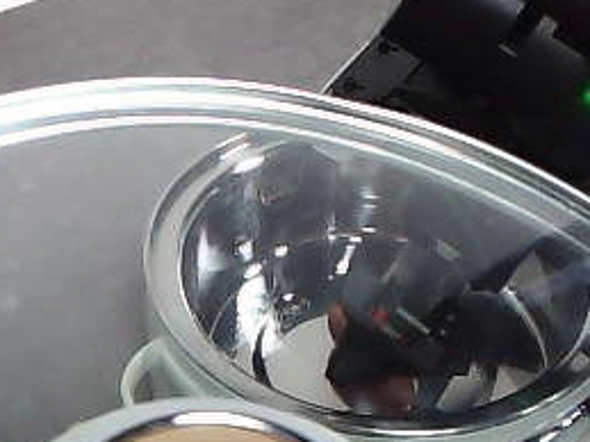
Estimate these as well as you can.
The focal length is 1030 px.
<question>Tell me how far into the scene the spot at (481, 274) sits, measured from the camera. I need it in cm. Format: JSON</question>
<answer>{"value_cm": 22.5}</answer>
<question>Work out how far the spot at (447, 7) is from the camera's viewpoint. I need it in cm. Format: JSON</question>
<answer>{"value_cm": 41.3}</answer>
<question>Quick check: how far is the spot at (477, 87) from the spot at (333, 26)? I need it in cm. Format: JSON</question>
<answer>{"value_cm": 49.5}</answer>
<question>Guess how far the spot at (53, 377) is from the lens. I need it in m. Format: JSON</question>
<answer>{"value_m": 0.183}</answer>
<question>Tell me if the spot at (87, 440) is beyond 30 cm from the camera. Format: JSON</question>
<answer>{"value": false}</answer>
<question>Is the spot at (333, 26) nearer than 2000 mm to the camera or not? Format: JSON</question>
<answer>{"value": true}</answer>
